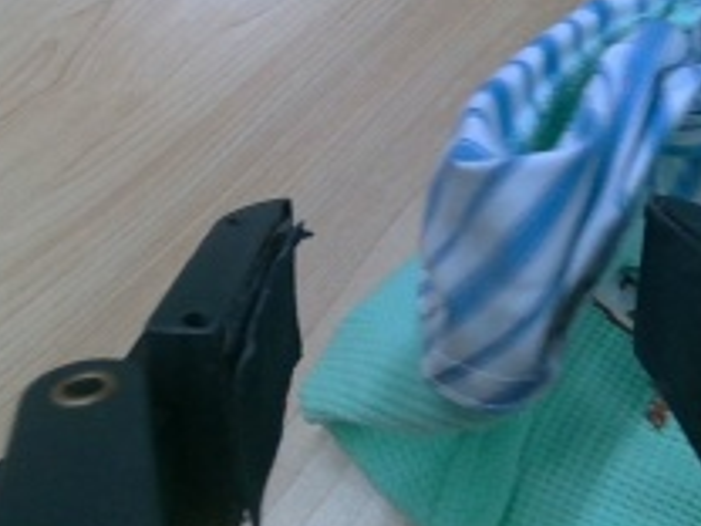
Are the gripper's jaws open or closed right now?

They are open.

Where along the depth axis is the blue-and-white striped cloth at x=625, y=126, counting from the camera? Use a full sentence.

In camera coordinates, the blue-and-white striped cloth at x=625, y=126 has a depth of 93 mm.

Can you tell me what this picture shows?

A black gripper's fingers are spread above a wood-grain surface, where a blue-and-white striped piece of fabric lies with a green textured cloth.

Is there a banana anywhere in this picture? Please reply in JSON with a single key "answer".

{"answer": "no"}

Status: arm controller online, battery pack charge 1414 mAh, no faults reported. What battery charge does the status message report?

1414 mAh

